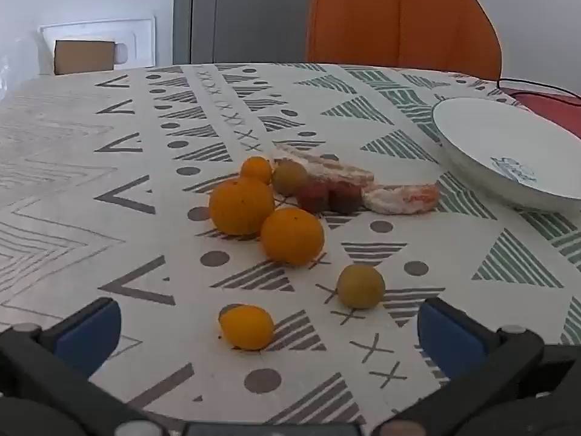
The yellowish round fruit seen at [247, 327], compared to the white bowl seen at [506, 149], appears on the left side in the image.
Sliding the yellowish round fruit seen at [247, 327] over to the white bowl seen at [506, 149] would move it in the image in this vertical direction: up.
With the white bowl seen at [506, 149] as reference, camera depth of the yellowish round fruit seen at [247, 327]: closer.
